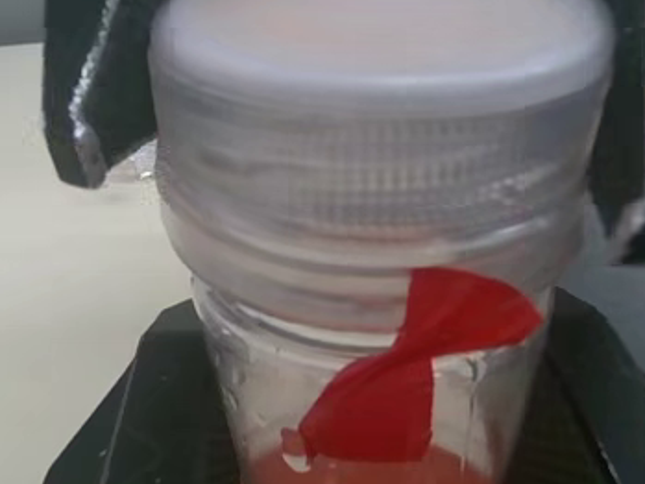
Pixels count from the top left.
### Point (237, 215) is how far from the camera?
The distance from the camera to point (237, 215) comes out to 5.6 centimeters.

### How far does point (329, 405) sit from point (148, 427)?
Point (148, 427) and point (329, 405) sit about 1.6 centimeters from each other.

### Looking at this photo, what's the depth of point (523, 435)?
Point (523, 435) sits 7.1 centimeters from the camera.

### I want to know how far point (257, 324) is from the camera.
The distance from the camera to point (257, 324) is 6.1 centimeters.

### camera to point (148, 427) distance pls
Point (148, 427) lies at roughly 6.2 centimeters from the camera.

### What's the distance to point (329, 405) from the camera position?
The estimated depth of point (329, 405) from the camera is 6.1 centimeters.

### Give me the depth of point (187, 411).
From the viewpoint of this photo, point (187, 411) is 6.3 centimeters away.

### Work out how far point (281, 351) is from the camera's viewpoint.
Looking through the camera, point (281, 351) is about 6.1 centimeters away.

